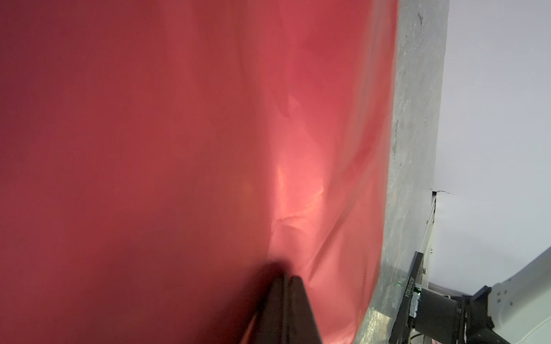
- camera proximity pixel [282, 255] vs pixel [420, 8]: pixel [282, 255]
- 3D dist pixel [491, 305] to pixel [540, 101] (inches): 15.6
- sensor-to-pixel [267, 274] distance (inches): 3.5
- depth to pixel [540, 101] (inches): 17.4
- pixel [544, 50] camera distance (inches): 16.3
